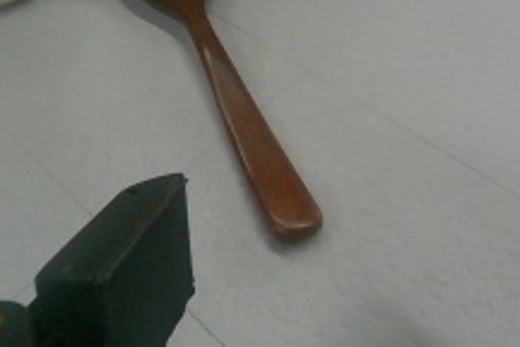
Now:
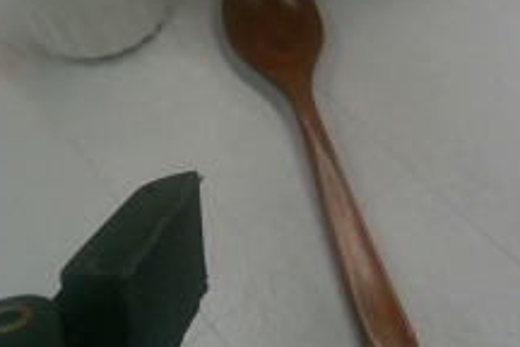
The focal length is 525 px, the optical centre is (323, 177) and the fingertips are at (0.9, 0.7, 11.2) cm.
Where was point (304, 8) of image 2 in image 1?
out of view
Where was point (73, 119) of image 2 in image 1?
out of view
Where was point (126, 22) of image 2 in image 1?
out of view
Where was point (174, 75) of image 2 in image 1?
[71, 20]
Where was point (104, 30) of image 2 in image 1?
out of view
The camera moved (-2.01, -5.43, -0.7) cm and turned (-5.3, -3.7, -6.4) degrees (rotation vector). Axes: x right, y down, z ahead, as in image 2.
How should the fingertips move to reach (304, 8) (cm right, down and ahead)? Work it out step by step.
In image 1: out of view, so can't triangulate
Depth ≈ 22.2 cm
Right of the camera = (x - centre x) * depth / focal length = (304 - 323) * 22.2 / 525 = -0.8 cm
Down from the camera = (y - centre y) * depth / focal length = (8 - 177) * 22.2 / 525 = -7.1 cm
Offset = (right, down, depth) - fingertips = (-0.8, -7.1, 22.2) - (0.9, 0.7, 11.2) = (-1.7, -7.8, 11.0) cm
Between the fingers? no
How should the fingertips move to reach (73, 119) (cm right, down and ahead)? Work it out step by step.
In image 1: out of view, so can't triangulate
Depth ≈ 21.3 cm
Right of the camera = (x - centre x) * depth / focal length = (73 - 323) * 21.3 / 525 = -10.1 cm
Down from the camera = (y - centre y) * depth / focal length = (119 - 177) * 21.3 / 525 = -2.4 cm
Offset = (right, down, depth) - fingertips = (-10.1, -2.4, 21.3) - (0.9, 0.7, 11.2) = (-11.0, -3.1, 10.1) cm
Between the fingers? no
